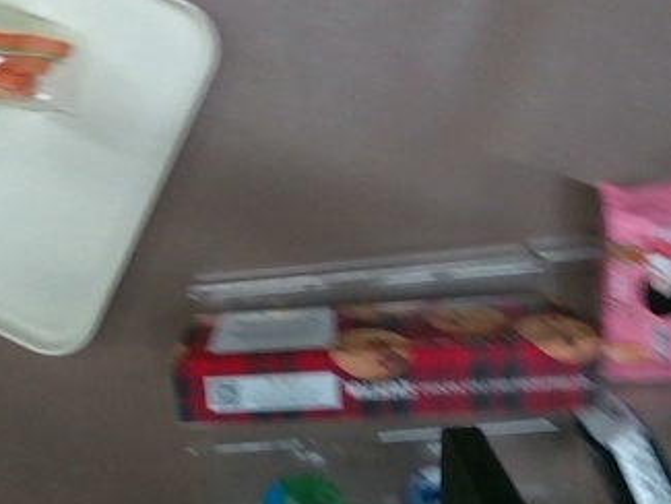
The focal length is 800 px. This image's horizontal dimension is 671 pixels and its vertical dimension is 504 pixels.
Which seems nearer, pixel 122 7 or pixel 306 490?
pixel 306 490

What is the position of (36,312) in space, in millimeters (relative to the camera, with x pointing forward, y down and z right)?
(559, 44, -214)

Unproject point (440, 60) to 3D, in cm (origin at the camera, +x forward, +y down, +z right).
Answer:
(53.0, -12.8, 7.0)

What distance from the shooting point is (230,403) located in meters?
0.46

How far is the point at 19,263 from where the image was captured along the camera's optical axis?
552 millimetres

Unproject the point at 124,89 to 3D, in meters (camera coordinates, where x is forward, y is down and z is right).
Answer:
(0.529, -0.111, -0.145)

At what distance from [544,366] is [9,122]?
38.0 cm

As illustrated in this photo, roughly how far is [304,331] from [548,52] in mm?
244

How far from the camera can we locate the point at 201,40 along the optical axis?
0.52 m

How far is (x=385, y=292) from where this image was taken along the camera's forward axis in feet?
1.82

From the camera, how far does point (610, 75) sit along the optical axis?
0.53 meters

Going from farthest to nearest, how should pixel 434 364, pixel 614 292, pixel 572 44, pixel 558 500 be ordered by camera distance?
pixel 558 500
pixel 572 44
pixel 614 292
pixel 434 364

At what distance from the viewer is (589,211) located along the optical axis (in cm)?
55.1

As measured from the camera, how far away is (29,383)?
1.871 feet

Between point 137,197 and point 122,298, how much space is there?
0.240 feet

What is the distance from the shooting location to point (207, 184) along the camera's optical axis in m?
0.54

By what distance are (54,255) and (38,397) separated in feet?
0.35

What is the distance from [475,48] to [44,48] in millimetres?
287

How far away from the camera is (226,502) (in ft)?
1.89

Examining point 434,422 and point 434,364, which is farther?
point 434,422

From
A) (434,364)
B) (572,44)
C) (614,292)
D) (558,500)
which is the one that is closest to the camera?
(434,364)

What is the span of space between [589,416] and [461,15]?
0.26 metres

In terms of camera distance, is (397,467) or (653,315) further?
(397,467)
